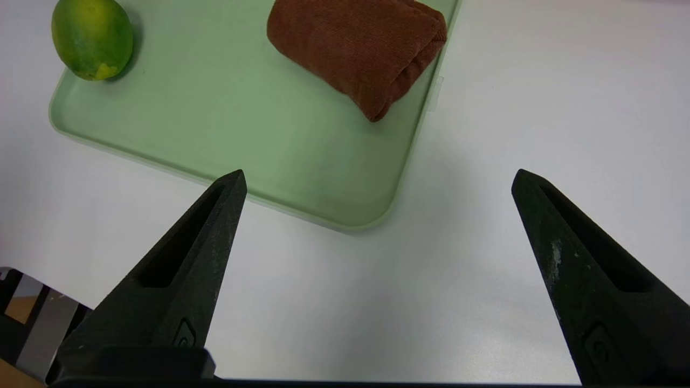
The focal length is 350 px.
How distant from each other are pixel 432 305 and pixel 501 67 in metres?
0.19

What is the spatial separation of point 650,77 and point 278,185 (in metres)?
0.28

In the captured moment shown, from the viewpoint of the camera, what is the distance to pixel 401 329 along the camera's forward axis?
9.83 inches

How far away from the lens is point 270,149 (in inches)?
11.86

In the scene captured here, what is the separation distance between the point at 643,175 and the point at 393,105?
0.18m

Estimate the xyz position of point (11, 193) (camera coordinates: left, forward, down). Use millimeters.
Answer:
(359, 370, -3)

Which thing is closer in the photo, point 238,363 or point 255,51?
point 238,363

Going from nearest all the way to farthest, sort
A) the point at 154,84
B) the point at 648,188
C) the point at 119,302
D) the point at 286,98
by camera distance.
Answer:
the point at 119,302
the point at 648,188
the point at 286,98
the point at 154,84

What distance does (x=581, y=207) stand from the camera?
237 millimetres

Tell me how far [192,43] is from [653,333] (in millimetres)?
395

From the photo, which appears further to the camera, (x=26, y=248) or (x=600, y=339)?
(x=26, y=248)

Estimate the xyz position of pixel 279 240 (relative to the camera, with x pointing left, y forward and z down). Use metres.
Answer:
(0.056, 0.286, 0.036)

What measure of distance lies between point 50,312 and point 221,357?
13.27 inches

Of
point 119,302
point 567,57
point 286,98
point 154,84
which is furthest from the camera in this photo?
point 154,84

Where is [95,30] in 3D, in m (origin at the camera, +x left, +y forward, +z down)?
(0.228, 0.312, -0.149)

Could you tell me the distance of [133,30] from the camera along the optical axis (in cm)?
37.0

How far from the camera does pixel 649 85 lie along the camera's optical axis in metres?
0.24

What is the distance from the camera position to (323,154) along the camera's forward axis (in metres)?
0.29

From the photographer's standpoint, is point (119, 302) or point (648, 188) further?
point (648, 188)

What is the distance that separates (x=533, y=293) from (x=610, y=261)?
0.568ft

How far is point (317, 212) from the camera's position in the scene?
11.03 inches

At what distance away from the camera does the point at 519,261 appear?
239 mm

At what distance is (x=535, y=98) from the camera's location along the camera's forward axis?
0.26 m
